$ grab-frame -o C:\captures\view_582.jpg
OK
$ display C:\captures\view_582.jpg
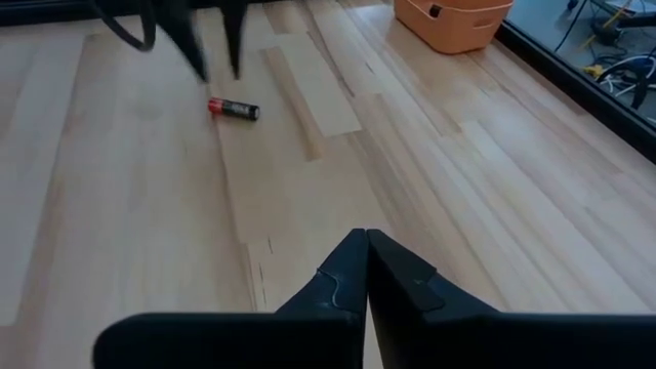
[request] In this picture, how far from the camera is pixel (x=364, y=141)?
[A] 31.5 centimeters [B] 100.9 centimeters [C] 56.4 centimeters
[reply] [A] 31.5 centimeters
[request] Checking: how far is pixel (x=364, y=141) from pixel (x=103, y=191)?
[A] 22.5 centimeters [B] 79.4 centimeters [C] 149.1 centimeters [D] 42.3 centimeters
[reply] [A] 22.5 centimeters
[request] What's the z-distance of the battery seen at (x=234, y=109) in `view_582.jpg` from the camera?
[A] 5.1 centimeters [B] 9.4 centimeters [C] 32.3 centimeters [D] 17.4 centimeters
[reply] [C] 32.3 centimeters
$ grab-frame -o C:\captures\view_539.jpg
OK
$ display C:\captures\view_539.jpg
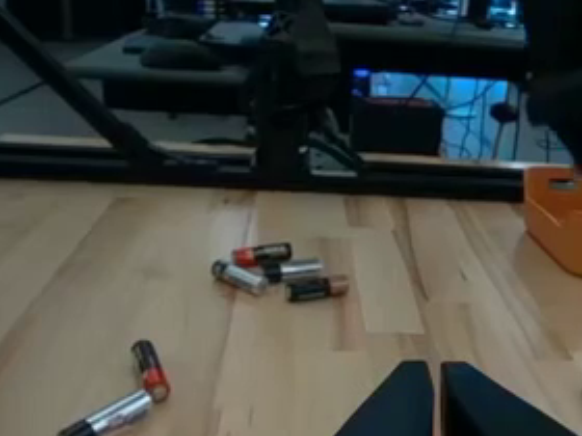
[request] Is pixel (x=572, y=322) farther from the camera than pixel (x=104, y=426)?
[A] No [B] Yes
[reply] [B] Yes
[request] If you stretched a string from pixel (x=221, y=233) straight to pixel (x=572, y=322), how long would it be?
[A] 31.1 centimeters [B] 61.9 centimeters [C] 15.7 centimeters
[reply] [A] 31.1 centimeters
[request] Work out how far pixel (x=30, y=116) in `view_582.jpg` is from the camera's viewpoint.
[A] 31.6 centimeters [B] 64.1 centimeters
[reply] [A] 31.6 centimeters
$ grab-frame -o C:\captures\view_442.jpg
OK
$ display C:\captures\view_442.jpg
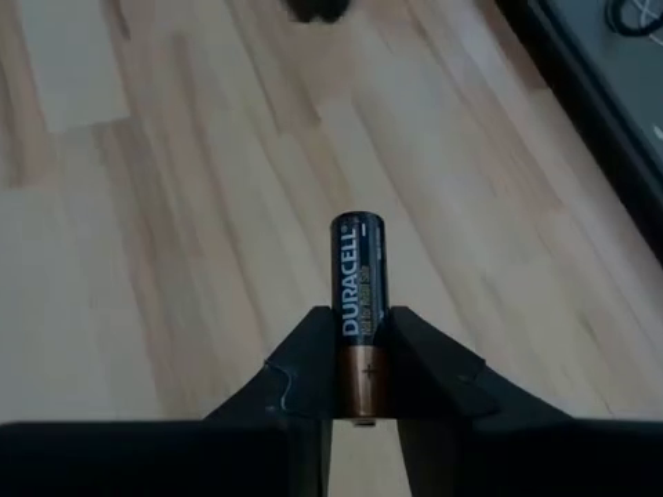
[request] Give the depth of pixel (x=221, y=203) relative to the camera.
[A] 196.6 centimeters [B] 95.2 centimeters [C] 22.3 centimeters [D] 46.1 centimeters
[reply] [C] 22.3 centimeters
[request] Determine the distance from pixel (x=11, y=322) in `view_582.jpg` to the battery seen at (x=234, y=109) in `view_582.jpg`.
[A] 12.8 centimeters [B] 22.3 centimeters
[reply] [B] 22.3 centimeters
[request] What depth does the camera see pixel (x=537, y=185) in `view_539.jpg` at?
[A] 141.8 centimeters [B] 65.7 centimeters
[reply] [B] 65.7 centimeters
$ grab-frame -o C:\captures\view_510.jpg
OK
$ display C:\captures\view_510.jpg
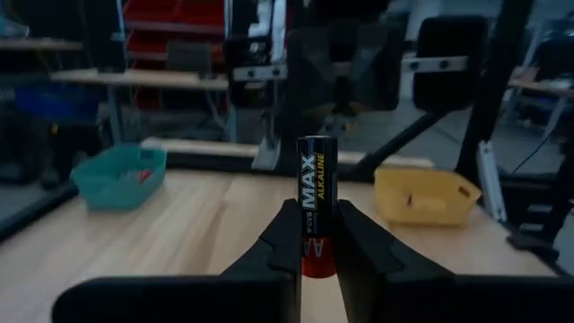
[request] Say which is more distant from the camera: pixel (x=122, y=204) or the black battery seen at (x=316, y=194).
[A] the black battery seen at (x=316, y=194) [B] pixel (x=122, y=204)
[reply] [B] pixel (x=122, y=204)
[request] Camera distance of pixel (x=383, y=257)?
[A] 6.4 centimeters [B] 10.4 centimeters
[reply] [A] 6.4 centimeters
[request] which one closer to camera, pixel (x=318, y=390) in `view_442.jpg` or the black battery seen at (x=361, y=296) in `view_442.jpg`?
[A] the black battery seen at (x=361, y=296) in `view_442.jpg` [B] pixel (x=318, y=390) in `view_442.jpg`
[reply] [B] pixel (x=318, y=390) in `view_442.jpg`
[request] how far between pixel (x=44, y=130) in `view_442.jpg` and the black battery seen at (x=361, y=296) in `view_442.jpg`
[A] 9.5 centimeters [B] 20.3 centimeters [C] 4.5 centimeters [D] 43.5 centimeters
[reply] [B] 20.3 centimeters
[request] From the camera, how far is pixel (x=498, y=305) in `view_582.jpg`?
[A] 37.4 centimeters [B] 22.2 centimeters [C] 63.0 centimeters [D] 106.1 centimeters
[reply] [B] 22.2 centimeters
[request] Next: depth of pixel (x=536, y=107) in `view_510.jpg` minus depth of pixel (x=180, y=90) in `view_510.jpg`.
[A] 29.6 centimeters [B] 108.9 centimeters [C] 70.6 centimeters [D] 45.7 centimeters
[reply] [B] 108.9 centimeters
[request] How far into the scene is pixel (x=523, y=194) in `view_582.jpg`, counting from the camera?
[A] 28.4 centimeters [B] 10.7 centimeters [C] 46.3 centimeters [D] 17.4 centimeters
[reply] [A] 28.4 centimeters
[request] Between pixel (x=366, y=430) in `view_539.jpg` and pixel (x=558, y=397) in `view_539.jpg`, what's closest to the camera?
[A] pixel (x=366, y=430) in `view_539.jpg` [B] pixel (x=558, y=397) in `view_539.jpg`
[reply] [A] pixel (x=366, y=430) in `view_539.jpg`
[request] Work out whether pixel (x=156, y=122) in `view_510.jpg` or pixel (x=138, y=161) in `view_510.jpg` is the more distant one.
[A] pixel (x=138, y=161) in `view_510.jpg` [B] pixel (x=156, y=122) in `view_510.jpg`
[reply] [B] pixel (x=156, y=122) in `view_510.jpg`
